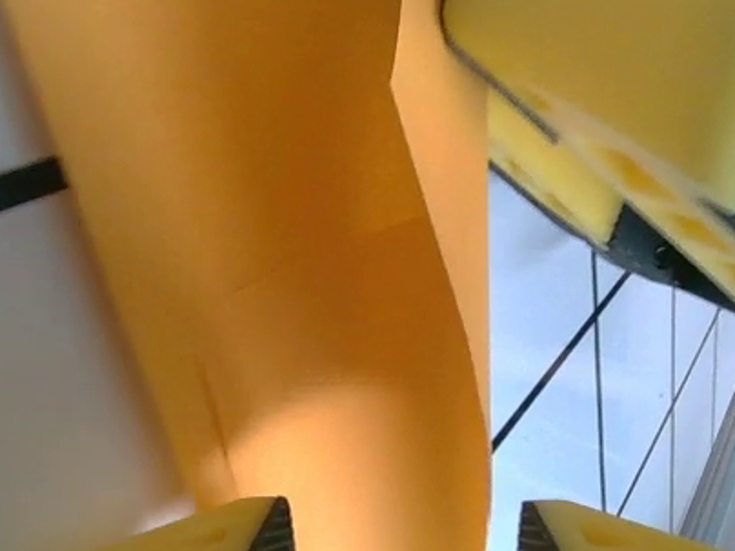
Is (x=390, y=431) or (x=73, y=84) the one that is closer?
(x=73, y=84)

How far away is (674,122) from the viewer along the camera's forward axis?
6.9 cm

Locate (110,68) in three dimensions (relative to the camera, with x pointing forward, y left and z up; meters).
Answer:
(0.085, 0.030, 0.024)

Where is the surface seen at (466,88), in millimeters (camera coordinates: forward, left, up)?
(95, -13, 25)

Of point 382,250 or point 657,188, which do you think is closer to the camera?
point 657,188

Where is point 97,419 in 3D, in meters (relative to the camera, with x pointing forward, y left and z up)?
(0.090, 0.033, -0.018)

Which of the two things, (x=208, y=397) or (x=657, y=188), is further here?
(x=208, y=397)

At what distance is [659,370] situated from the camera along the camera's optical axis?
31.9 cm

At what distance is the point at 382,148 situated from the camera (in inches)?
4.39

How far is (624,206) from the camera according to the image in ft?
0.449

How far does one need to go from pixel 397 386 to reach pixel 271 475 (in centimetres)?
2.5

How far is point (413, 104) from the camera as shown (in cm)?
8.8

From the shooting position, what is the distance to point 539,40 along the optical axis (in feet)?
0.250

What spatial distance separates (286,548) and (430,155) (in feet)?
0.180

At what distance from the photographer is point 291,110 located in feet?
0.342

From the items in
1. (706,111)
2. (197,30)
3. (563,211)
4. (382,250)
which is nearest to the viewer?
(706,111)

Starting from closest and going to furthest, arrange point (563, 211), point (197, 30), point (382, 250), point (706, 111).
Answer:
point (706, 111)
point (197, 30)
point (382, 250)
point (563, 211)

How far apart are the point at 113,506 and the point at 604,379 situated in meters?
0.200

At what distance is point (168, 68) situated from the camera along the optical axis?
91 millimetres

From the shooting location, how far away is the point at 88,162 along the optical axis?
0.277ft

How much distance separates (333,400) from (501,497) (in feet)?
0.309

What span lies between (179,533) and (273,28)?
0.219 feet
